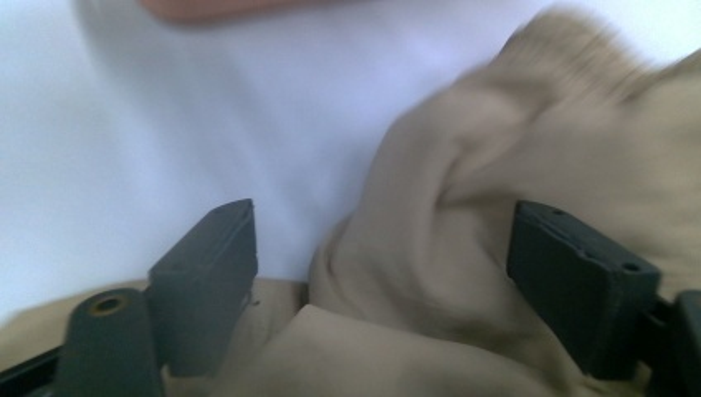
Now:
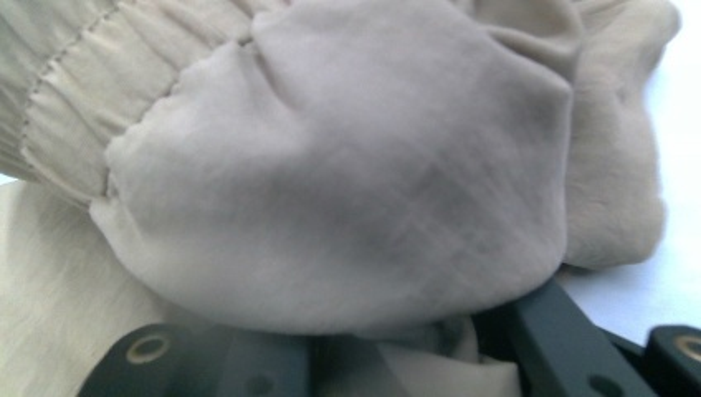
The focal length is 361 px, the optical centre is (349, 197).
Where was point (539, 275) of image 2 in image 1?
moved
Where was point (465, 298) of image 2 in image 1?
moved
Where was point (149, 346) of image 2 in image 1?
on the gripper
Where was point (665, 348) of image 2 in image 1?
on the gripper
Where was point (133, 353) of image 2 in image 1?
on the gripper
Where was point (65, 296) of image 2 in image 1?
out of view
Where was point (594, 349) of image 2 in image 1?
on the gripper
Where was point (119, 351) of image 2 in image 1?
on the gripper
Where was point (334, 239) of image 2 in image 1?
out of view
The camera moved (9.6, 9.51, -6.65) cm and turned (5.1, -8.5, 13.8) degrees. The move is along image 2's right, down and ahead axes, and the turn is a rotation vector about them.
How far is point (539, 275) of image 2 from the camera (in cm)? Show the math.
In image 1: it moved, so can't triangulate
Estimated depth: about 6.9 cm
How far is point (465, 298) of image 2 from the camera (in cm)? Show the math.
In image 1: it moved, so can't triangulate
Estimated depth: about 6.6 cm
